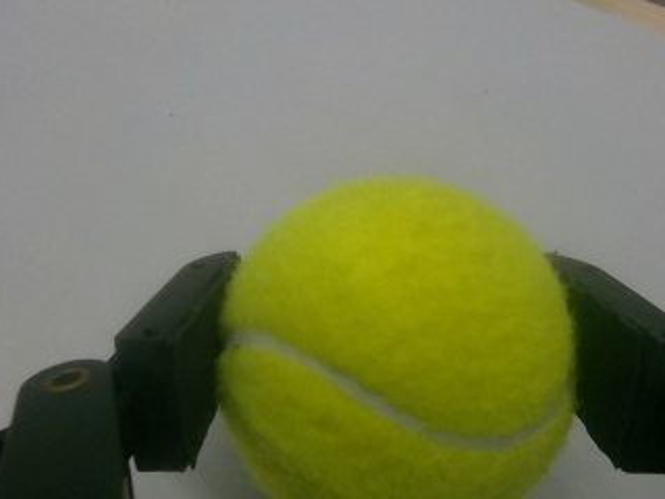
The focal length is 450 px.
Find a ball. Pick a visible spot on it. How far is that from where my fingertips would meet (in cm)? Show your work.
Where the fingertips would meet: at (382, 275), depth: about 11.2 cm
Ball: at (397, 358), depth: about 6.4 cm
Ahead = object depth - fingertip depth = 6.4 - 11.2 = -4.8 cm
Right of the fingertips: about -0.2 cm
Down from the fingertips: about 0.9 cm
Distance = sqrt(ahead^2 + right^2 + down^2) = sqrt((-4.8)^2 + (-0.2)^2 + 0.9^2) = 4.9 cm
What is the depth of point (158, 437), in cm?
6.6
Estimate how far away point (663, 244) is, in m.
0.167
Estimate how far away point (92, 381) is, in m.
0.061
